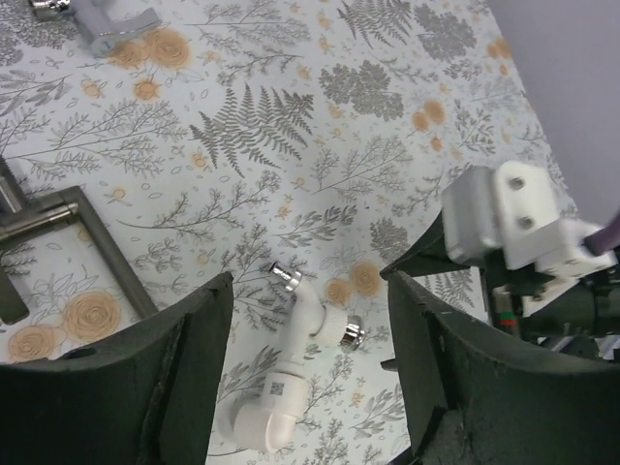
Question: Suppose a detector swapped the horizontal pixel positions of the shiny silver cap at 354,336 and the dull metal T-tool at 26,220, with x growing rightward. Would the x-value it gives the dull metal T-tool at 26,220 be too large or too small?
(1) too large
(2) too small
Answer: 1

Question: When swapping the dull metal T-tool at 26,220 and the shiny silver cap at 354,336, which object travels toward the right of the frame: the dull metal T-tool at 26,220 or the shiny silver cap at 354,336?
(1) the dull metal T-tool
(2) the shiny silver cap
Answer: 1

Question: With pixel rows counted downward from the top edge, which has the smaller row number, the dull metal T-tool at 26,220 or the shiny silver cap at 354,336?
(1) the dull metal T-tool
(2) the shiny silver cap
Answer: 1

